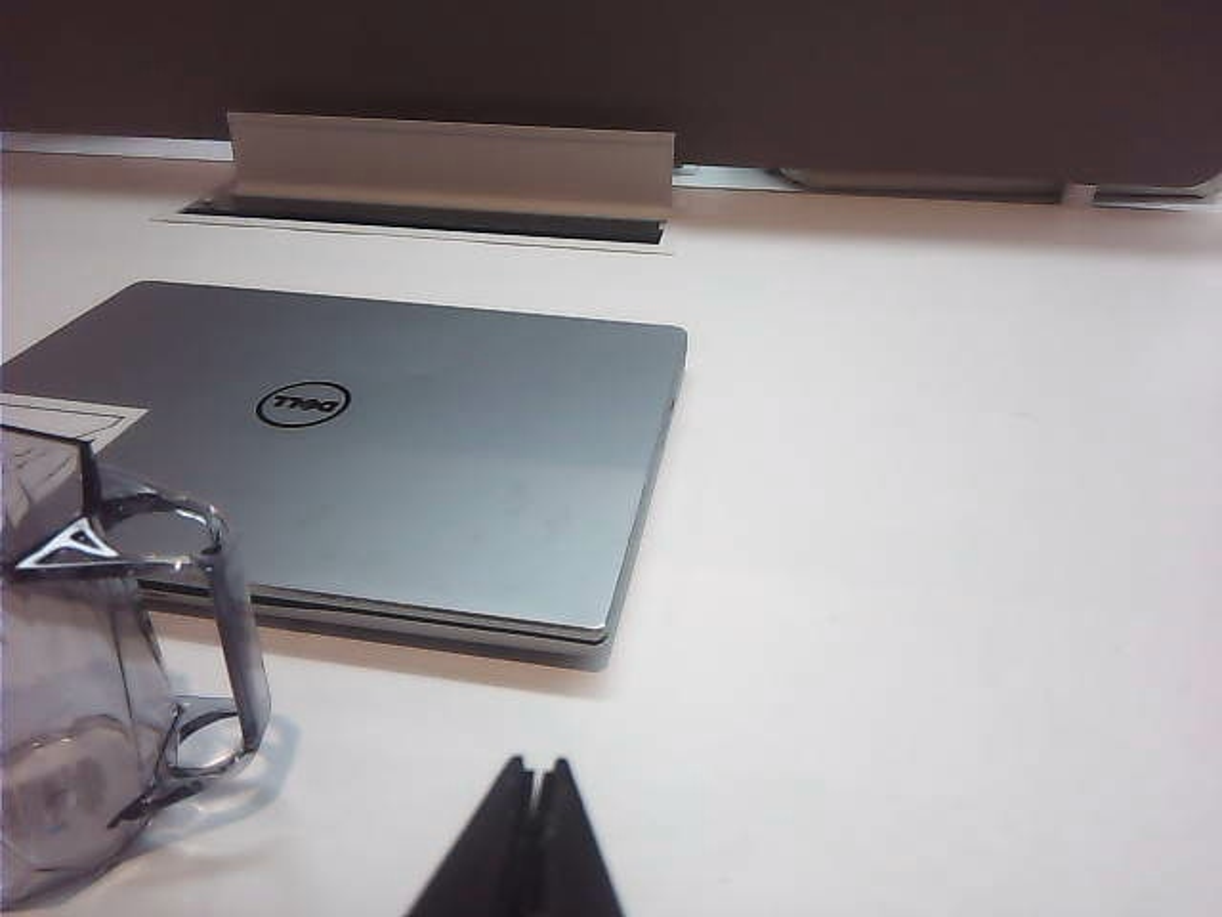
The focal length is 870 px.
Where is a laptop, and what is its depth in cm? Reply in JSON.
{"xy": [440, 459], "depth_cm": 35.8}
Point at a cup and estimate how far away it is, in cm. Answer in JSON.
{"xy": [88, 726], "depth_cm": 21.3}
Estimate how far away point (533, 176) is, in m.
0.696
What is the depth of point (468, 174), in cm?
70.4
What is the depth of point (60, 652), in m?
0.199
